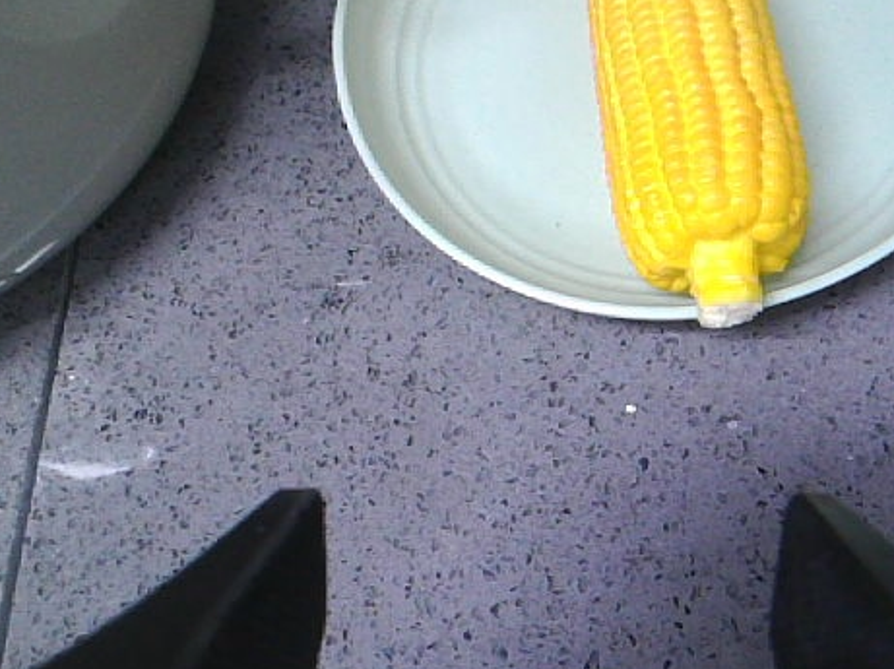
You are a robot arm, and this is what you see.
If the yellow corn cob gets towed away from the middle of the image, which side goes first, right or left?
right
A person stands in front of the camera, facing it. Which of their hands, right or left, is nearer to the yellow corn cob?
left
